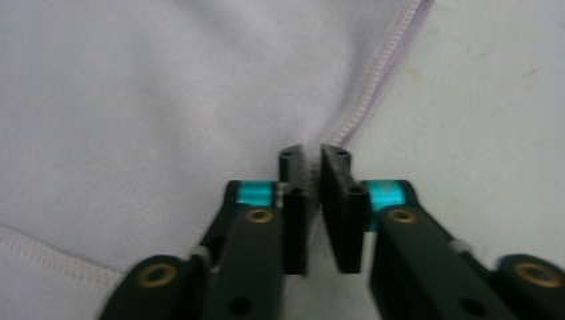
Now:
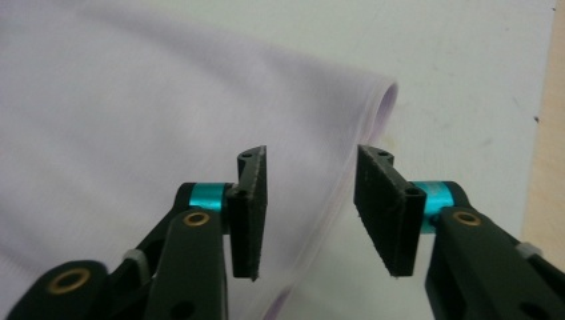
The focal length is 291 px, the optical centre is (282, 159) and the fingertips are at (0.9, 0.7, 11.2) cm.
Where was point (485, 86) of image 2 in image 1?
[527, 10]
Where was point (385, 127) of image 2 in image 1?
[410, 56]
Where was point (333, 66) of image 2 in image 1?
out of view
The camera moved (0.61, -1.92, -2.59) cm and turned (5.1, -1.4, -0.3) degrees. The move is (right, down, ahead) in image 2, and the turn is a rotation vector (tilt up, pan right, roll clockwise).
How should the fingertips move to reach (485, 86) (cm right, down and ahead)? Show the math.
In image 1: (527, 10)
Lens distortion: small
Corrected for the turn = (527, 10) rotated by (-5.1, 1.4, 0.3) degrees = (530, 40)
Parallax in y = 40 - 86 = -46 px
Pixels from centre = 40 - 159 = -119 px
Depth = (focal length · move down - pixels from centre · move ahead) / parallax = (291 · (-1.92) - (-119) · (-2.59)) / (-46) = (-558.72 - 308.21) / (-46) = -866.93 / (-46) = 18.8 cm
Right of the camera ≈ 13.3 cm
Down from the camera ≈ -4.8 cm
Offset = (right, down, depth) - fingertips = (13.3, -4.8, 18.8) - (0.9, 0.7, 11.2) = (12.4, -5.5, 7.6) cm
Is that point where the fingertips would close? no
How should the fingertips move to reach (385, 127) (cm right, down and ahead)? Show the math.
In image 1: (410, 56)
Lens distortion: small
Corrected for the turn = (410, 56) rotated by (-5.1, 1.4, 0.3) degrees = (415, 84)
Parallax in y = 84 - 127 = -43 px
Pixels from centre = 84 - 159 = -75 px
Depth = (focal length · move down - pixels from centre · move ahead) / parallax = (291 · (-1.92) - (-75) · (-2.59)) / (-43) = (-558.72 - 194.25) / (-43) = -752.97 / (-43) = 17.5 cm
Right of the camera = (x - centre x) · depth / focal length = (385 - 282) · 17.5 / 291 = 6.2 cm
Down from the camera = (y - centre y) · depth / focal length = (127 - 159) · 17.5 / 291 = -1.9 cm
Offset = (right, down, depth) - fingertips = (6.2, -1.9, 17.5) - (0.9, 0.7, 11.2) = (5.3, -2.6, 6.3) cm
Is that point where the fingertips would close? no
